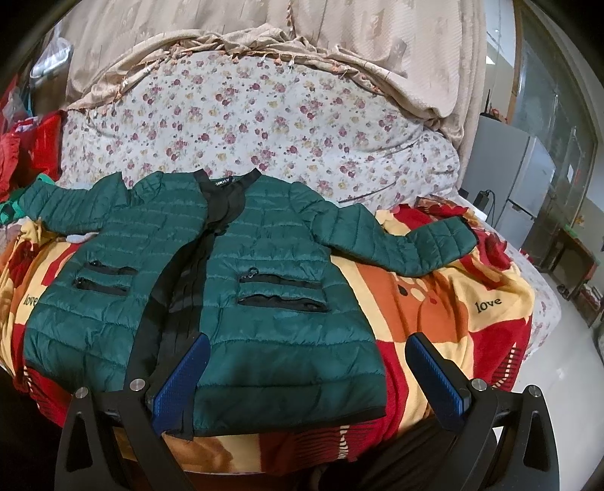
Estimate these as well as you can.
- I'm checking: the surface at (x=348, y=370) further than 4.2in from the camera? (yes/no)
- Yes
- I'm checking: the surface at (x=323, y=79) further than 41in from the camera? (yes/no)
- No
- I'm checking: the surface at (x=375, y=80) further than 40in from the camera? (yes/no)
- No
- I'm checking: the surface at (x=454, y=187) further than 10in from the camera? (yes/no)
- Yes
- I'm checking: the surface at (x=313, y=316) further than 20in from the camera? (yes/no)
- No
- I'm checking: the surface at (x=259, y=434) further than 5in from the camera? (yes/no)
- Yes
